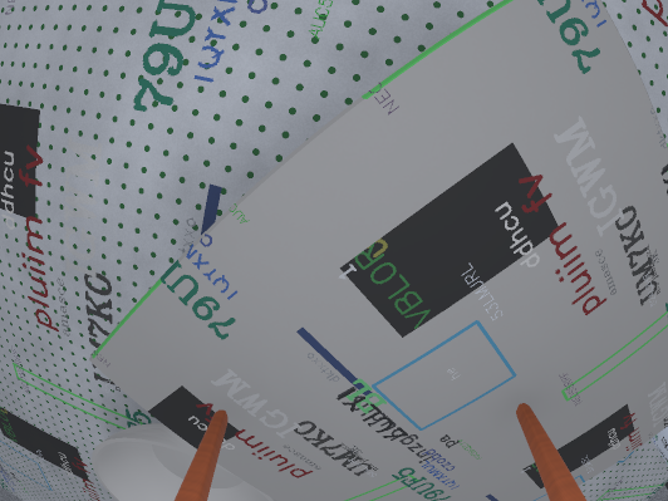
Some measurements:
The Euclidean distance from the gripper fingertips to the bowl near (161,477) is 23 centimeters.
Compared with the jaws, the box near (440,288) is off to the right.
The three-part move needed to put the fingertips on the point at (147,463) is 16 centimeters to the left, 15 centimeters down and 7 centimeters forward.
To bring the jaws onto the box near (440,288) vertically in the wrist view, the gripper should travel 4 centimeters up.
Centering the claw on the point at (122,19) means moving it 10 centimeters to the left and 12 centimeters up.
